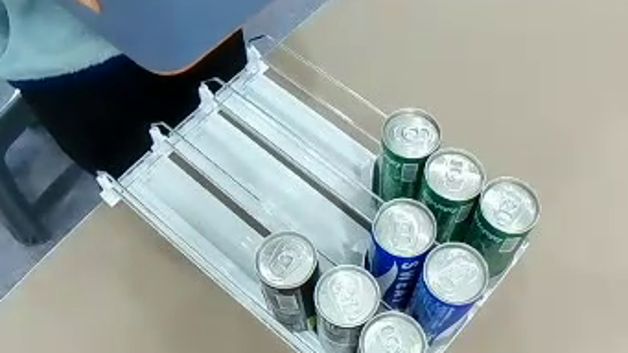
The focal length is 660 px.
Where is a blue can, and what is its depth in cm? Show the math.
Position in the image: (457, 278)
Edge pixels: (423, 270), (470, 309)
Size in the image = sqrt((470 - 423)**2 + (309 - 270)**2) = 61 px
Real size ~ 4.7 cm
Depth = focal length * real size / size in the image = 660 * 4.7 / 61 = 50.9 cm
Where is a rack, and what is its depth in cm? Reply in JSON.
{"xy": [273, 155], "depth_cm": 71.1}
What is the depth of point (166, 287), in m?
0.660
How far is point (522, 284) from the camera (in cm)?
64.6
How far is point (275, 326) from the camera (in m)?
0.631
